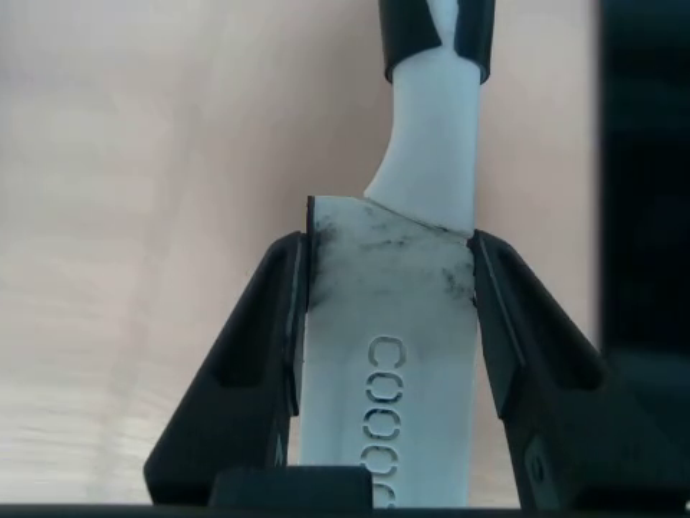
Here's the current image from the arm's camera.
Q1. distance from camera to the knife at (x=436, y=130)? No need to be exact.
A1. 13 cm

Q2. distance from camera to the spot at pixel (x=19, y=245)? No need to be exact.
A2. 24 cm

Q3. distance from camera to the spot at pixel (x=490, y=443)? No need to be exact.
A3. 20 cm

Q4. distance from camera to the spot at pixel (x=285, y=101)? No need to be exact.
A4. 26 cm

